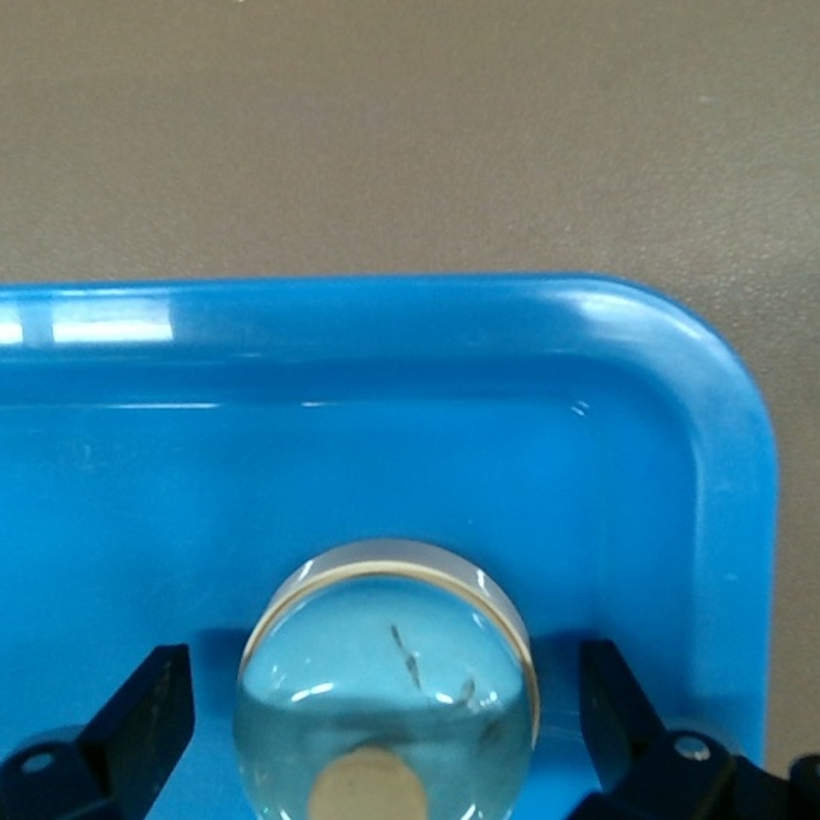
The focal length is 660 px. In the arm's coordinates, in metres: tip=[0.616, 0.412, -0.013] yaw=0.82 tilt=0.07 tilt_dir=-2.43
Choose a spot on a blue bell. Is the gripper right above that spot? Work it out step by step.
Blue bell: pixel (386, 667)
Where the gripper would land: (385, 653)
Gap right in the picture ≈ 0.006 m
Gap up in the picture ≈ 0.021 m (as if seen from straight overhead; perspective puts the point's pixel below the landing spot)
Picture right, in the arm's axes = (cos(yaw), sin(yaw)) = (cos(0.82), sin(0.82)) = (0.682, 0.731)
Picture up, in the arm's axes = (-sin(yaw), cos(yaw)) = (-0.731, 0.682)
Move = gap right × picture right + gap up × picture up = 0.006 × (0.682, 0.731) + 0.021 × (-0.731, 0.682) = (-0.011, 0.019) m
Goal = tip + move = (0.616, 0.412) + (-0.011, 0.019) = (0.605, 0.431) m
Distance to move = √((-0.011)² + 0.019²) = 0.022 m
Lined up (within 0.02 m)? 0.022 ≥ 0.02, so no
